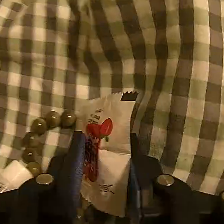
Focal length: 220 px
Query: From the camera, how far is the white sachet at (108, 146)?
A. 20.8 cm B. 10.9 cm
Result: B
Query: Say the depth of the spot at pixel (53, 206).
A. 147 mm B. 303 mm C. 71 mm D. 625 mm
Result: C
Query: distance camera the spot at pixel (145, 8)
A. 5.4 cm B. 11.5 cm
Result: B
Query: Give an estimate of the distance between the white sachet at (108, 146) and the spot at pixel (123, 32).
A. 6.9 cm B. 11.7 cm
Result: A
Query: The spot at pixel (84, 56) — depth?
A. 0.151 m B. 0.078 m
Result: A
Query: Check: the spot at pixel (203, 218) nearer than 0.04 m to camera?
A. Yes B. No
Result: B
